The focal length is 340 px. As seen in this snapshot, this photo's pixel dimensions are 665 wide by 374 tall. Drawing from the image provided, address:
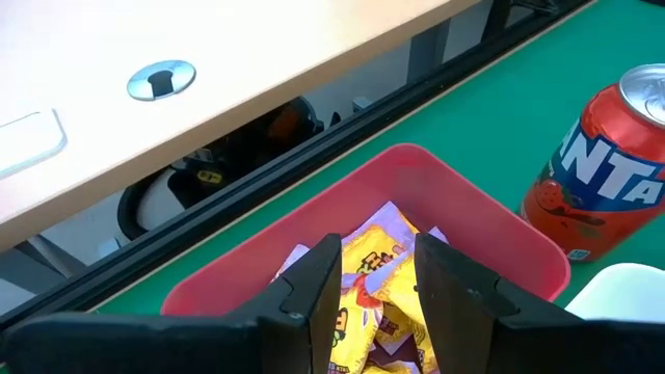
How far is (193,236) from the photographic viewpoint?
10.52 inches

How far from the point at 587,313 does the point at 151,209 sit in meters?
1.26

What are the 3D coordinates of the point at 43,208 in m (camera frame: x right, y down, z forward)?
(-0.244, 0.015, 0.278)

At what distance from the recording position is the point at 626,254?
24.4cm

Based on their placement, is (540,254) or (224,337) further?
(540,254)

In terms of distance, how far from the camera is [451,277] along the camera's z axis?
0.243ft

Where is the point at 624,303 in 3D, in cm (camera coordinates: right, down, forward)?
(13.9, 5.4, 15.9)

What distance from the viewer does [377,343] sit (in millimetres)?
205

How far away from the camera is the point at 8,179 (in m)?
0.29

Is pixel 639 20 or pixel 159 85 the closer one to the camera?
pixel 159 85

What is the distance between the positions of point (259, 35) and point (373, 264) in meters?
0.33

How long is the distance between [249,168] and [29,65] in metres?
0.43

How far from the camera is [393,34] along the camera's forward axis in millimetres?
424

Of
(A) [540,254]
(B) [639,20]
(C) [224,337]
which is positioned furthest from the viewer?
(B) [639,20]

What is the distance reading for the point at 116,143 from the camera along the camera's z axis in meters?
0.31

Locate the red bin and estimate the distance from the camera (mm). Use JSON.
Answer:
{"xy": [488, 224], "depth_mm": 204}

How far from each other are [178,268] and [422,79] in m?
0.29

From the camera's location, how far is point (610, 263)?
240 mm
